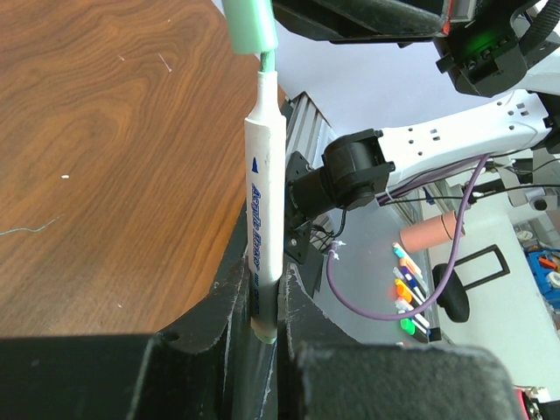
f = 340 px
Compute the depth of pixel [236, 306] in camera coordinates.

Estimated at 9.6 cm.

From this vantage point, how far off is pixel [413, 238]?

Close to 81.9 cm.

Depth of pixel [106, 59] from the viewer?

Pixel [106, 59] sits about 34.4 cm away.

